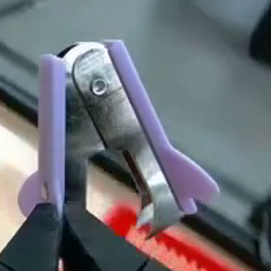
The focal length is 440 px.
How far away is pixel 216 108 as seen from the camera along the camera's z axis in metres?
2.12

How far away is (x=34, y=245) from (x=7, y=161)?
0.997ft

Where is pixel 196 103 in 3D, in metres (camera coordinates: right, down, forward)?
(0.257, -0.144, 2.108)

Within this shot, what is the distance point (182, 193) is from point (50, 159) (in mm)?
42

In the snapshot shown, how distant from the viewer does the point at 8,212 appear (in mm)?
330

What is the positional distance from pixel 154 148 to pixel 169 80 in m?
2.06

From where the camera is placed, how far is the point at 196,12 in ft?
9.24

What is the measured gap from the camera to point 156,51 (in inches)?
92.26

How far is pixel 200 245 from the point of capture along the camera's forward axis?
36.4 cm

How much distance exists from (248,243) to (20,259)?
0.32m

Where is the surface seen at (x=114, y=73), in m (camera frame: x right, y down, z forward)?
(-0.007, -0.018, 0.133)

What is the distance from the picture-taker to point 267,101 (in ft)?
7.63

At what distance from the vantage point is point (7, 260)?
72 mm

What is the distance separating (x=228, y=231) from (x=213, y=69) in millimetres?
2084

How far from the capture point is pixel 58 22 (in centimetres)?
225.0

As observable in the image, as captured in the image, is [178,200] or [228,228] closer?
[178,200]

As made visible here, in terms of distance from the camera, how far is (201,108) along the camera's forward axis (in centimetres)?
208.2

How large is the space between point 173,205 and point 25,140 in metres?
0.28

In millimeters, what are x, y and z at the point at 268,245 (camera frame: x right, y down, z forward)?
(97, 84, 360)
